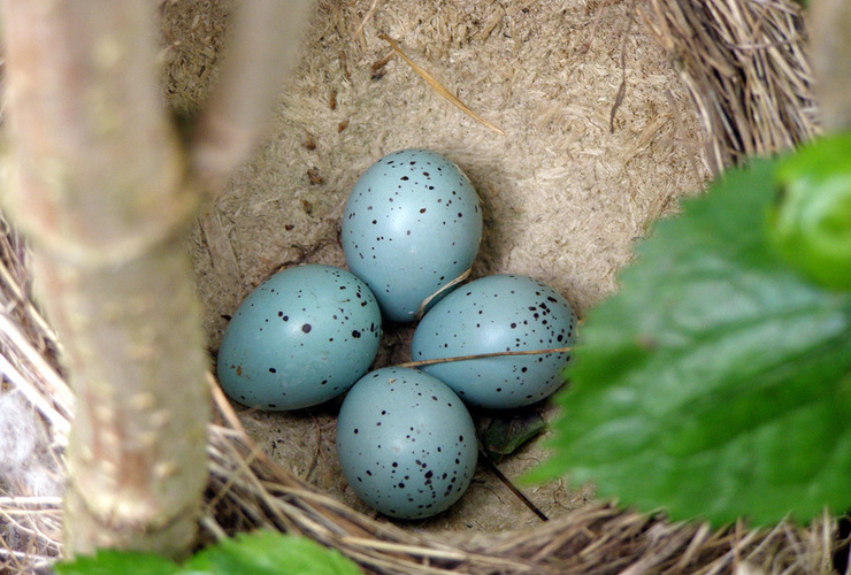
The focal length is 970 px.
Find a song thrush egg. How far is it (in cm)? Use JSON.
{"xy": [412, 229], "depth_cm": 14.5}
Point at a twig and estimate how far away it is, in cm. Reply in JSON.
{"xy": [483, 357], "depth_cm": 14.3}
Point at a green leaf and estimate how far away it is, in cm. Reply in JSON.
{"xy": [511, 431], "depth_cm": 15.0}
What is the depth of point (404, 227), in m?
0.145
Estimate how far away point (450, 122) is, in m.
0.161
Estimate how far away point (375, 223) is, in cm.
14.6
